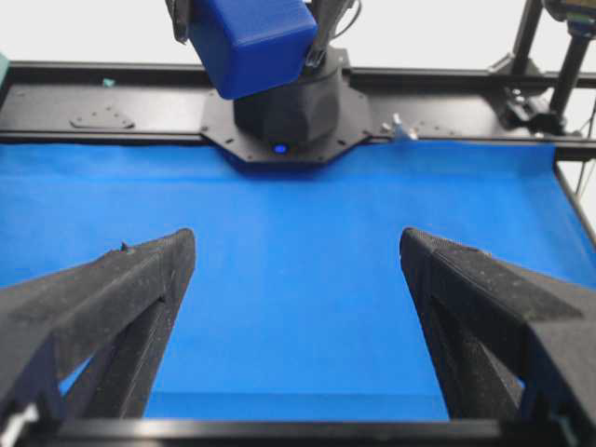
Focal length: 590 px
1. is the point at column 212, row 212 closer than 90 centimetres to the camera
Yes.
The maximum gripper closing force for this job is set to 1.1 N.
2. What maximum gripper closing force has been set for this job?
1.1 N
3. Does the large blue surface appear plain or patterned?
Plain, with no evident pattern.
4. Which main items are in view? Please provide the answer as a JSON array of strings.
["blue block", "blue work surface", "black robot arm base", "black frame rails", "two dark gripper fingers"]
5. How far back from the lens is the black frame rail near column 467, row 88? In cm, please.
Approximately 80.3 centimetres.
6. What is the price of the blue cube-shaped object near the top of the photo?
Cannot be determined from the photo.
